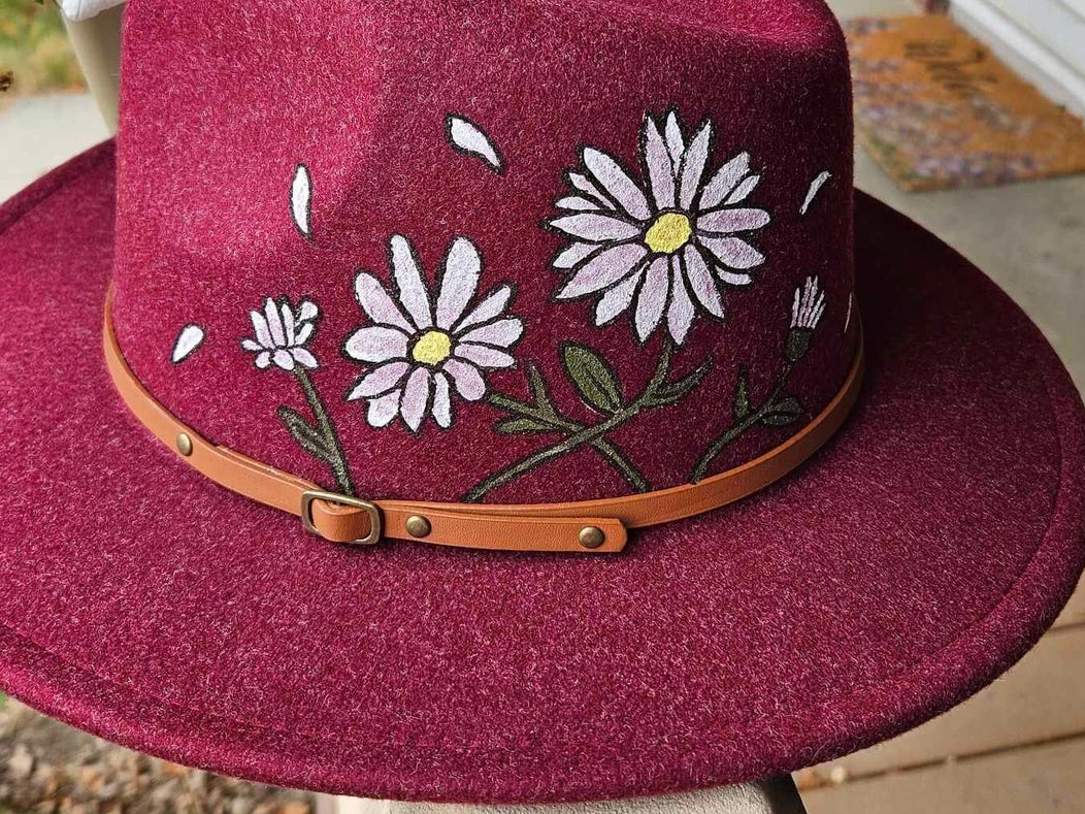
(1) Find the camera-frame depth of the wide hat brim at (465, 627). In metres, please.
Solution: roughly 0.546m
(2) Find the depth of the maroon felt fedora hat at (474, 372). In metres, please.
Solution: roughly 0.539m
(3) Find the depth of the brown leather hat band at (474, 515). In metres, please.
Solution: roughly 0.557m
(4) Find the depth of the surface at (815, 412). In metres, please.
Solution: roughly 0.592m
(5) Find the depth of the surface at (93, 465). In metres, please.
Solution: roughly 0.589m
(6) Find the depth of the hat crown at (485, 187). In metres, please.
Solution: roughly 0.519m
